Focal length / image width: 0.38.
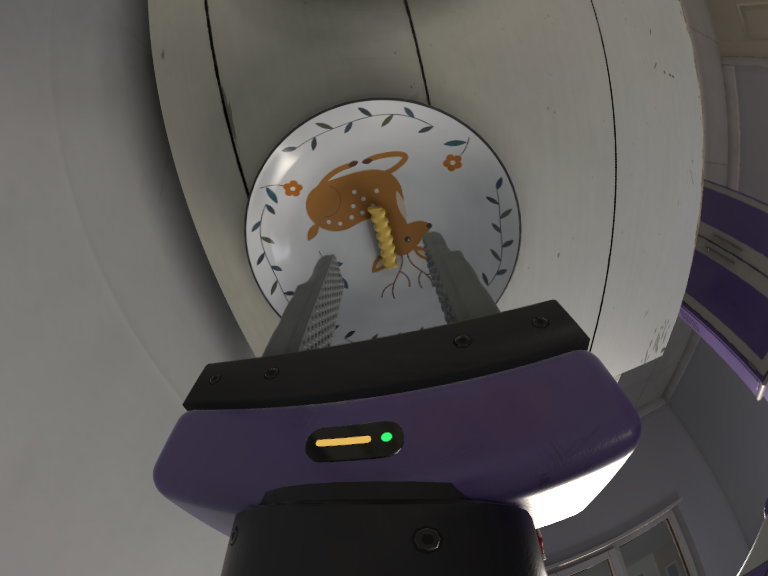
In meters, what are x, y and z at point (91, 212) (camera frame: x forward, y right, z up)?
(0.156, -0.250, 0.065)

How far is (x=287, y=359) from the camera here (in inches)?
3.05

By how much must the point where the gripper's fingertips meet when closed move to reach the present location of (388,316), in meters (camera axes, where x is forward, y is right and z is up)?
(0.068, 0.005, -0.042)

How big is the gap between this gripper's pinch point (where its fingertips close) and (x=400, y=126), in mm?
91

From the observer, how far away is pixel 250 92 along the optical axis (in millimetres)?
174

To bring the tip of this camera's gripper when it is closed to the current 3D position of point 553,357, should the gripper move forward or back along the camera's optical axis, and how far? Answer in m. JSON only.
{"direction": "back", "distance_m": 0.129}

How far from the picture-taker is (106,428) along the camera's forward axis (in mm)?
138

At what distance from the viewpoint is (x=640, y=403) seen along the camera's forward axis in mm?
1717

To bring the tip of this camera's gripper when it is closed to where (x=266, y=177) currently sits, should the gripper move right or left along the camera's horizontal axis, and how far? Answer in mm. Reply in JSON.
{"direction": "left", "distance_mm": 79}

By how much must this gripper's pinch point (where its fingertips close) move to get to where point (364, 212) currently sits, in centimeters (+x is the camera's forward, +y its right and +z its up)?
(3.0, -1.3, 3.9)

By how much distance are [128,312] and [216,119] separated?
18.5 cm

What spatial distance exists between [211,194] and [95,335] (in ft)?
0.515

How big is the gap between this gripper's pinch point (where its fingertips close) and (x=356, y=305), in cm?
7.6

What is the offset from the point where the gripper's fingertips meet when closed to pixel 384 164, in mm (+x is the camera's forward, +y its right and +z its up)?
(13, 2, 71)

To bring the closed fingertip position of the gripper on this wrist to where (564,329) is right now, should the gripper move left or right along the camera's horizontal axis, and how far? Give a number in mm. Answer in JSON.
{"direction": "right", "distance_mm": 45}

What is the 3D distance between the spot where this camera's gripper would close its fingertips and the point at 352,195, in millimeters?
61

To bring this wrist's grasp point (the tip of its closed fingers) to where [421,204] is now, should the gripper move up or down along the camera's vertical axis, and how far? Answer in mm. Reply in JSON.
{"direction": "up", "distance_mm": 45}

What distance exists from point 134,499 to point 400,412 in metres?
0.271

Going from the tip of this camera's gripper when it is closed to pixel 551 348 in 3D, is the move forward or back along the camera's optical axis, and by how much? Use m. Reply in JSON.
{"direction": "back", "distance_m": 0.127}

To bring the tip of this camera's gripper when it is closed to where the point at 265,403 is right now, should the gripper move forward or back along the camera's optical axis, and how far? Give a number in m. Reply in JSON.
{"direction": "back", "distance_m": 0.121}
